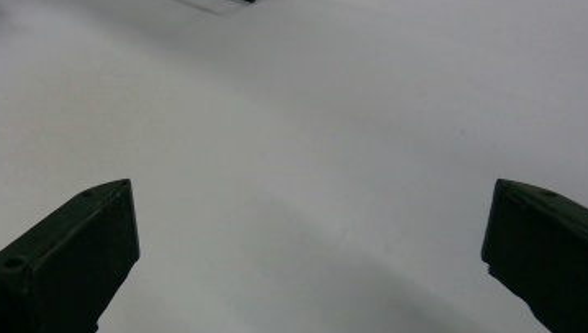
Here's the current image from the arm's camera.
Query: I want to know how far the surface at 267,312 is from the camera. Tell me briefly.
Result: The distance from the camera to the surface at 267,312 is 13.6cm.
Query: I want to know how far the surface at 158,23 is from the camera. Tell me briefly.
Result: The distance from the camera to the surface at 158,23 is 28.3cm.
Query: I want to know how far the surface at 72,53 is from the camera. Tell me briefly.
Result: The distance from the camera to the surface at 72,53 is 27.1cm.
